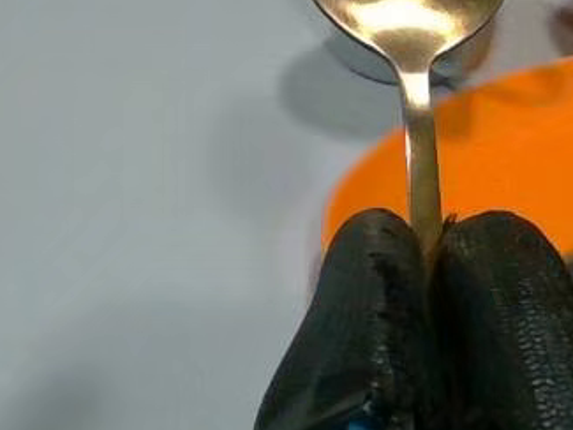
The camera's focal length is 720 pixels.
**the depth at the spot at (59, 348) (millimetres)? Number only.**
231

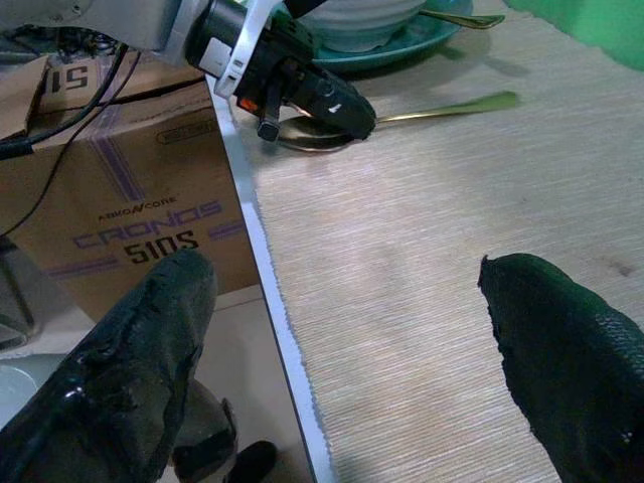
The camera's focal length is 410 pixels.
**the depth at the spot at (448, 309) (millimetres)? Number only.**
200

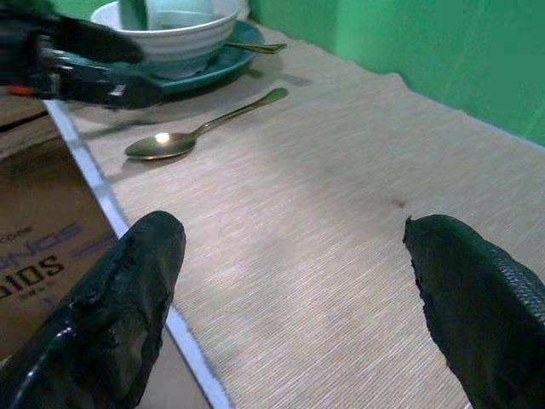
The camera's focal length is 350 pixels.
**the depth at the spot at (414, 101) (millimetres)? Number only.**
359

